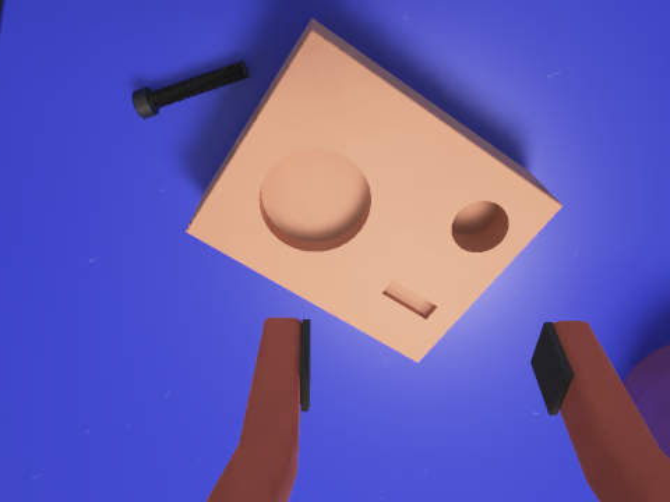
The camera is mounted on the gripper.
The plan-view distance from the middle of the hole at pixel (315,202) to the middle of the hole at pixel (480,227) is 6.9 cm.
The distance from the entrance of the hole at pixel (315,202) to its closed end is 1.0 cm.
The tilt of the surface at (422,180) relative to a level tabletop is 0 deg.
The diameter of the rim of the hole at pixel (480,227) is 2.3 cm.
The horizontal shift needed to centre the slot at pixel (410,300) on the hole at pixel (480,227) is 4.4 cm.
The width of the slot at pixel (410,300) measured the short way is 0.8 cm.
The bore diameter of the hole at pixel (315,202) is 4.5 cm.
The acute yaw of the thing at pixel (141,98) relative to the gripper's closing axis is 18 deg.
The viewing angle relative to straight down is 27 deg.
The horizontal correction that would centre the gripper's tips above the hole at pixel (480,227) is 5.1 cm.
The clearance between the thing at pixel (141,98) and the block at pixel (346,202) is 1.0 cm.
